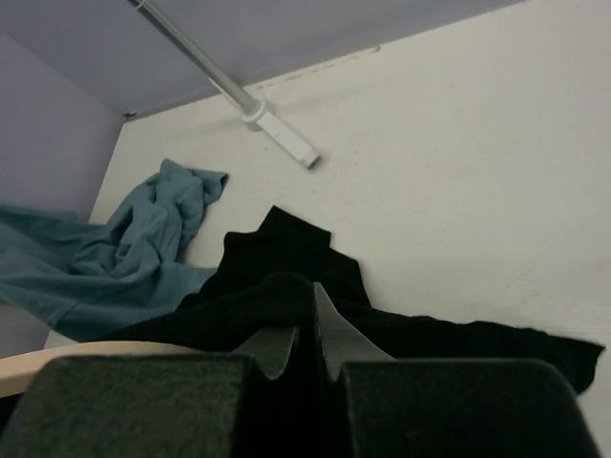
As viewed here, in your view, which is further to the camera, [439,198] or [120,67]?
[120,67]

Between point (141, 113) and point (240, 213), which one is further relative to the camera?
point (141, 113)

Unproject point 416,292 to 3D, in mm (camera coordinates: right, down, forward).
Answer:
(119, 66, 430)

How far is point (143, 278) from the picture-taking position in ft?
1.729

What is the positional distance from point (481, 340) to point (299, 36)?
56.9 centimetres

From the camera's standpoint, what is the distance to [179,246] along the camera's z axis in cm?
62.5

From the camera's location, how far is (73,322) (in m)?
0.410

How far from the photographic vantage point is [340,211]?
0.519 metres

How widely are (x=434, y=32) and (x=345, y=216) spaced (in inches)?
12.26

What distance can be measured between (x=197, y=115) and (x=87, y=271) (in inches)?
14.53

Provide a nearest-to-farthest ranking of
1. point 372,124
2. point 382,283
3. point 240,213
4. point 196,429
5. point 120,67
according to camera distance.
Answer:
1. point 196,429
2. point 382,283
3. point 372,124
4. point 240,213
5. point 120,67

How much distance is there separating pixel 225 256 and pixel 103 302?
0.165 metres

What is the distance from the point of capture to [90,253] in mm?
680

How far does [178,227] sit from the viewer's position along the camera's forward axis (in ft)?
2.009

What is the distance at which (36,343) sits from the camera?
77.2cm

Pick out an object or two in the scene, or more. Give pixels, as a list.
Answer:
- hanger (36, 368)

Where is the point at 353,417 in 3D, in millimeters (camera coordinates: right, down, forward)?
(3, 16, 32)

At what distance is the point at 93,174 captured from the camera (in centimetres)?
89.3
